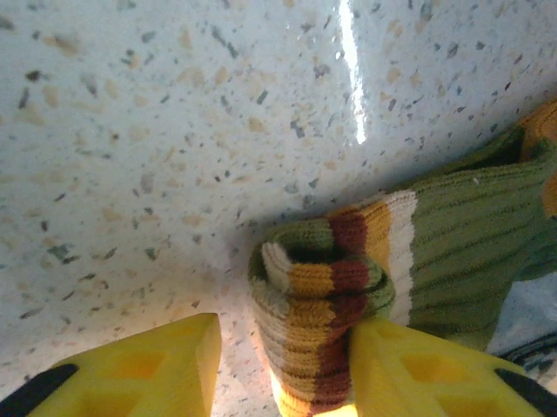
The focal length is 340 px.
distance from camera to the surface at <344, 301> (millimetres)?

83

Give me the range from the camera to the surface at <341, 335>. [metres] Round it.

0.09

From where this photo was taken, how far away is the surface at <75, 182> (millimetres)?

63

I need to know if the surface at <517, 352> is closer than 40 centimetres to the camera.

Yes.

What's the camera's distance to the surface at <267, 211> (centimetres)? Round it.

9

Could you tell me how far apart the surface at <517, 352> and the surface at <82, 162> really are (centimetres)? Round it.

33

